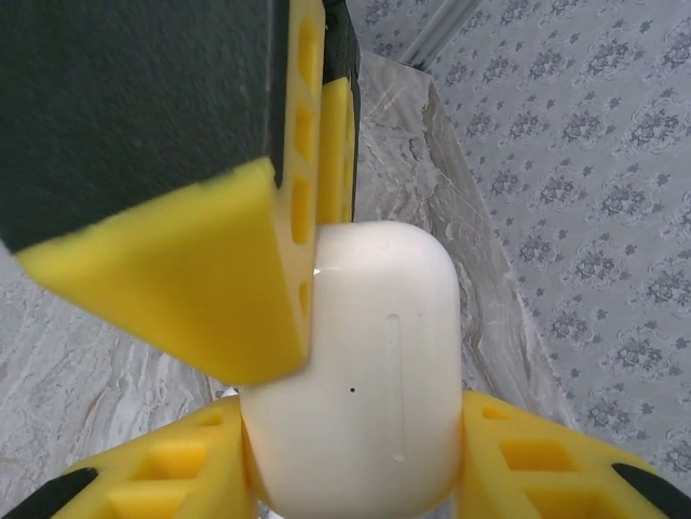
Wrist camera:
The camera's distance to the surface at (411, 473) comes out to 0.076 m.
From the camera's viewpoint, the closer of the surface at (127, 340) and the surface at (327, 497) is the surface at (327, 497).
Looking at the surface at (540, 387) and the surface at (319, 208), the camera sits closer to the surface at (319, 208).
